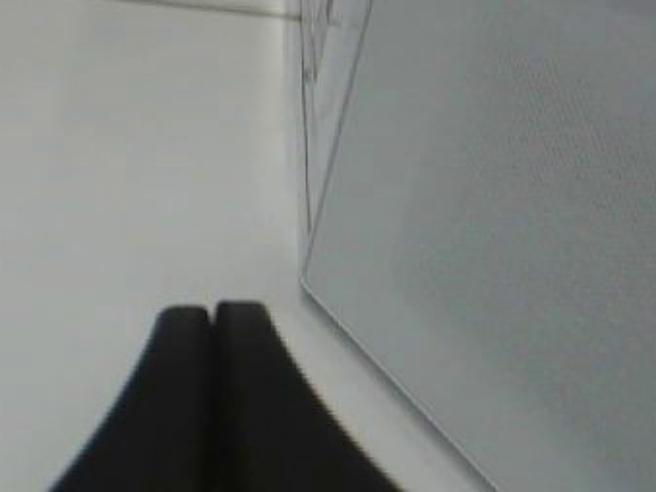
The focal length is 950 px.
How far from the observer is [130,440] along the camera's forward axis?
8.7 centimetres

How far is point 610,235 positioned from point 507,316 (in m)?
0.06

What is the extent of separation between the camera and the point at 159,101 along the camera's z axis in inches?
21.14

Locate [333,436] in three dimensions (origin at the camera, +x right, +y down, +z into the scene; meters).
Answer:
(0.000, 0.017, 0.090)

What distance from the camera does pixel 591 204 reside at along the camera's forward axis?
30.5 cm

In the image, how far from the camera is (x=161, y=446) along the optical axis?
8.7 centimetres

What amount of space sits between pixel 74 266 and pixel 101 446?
1.229 feet

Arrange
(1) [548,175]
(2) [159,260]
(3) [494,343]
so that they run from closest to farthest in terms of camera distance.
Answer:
(1) [548,175], (3) [494,343], (2) [159,260]

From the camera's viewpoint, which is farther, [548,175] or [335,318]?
[335,318]

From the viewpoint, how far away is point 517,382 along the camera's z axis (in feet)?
1.21

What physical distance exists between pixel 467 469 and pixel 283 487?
0.35m

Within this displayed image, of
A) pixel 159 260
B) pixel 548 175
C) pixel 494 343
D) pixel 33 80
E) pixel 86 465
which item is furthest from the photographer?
pixel 33 80

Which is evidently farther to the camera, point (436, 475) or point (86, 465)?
point (436, 475)

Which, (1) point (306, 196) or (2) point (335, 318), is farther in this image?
(1) point (306, 196)

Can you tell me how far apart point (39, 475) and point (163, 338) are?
0.30 m

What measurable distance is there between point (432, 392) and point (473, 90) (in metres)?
0.14

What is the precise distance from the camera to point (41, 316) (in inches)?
16.75

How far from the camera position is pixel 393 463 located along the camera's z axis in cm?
41.1

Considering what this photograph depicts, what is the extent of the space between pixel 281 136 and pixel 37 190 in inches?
5.49

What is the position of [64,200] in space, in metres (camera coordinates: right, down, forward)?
(-0.133, -0.022, 0.475)

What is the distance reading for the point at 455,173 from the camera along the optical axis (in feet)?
1.13

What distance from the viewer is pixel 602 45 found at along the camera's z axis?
0.28m

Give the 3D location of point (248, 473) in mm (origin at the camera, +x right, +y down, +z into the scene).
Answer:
(-7, 19, 83)
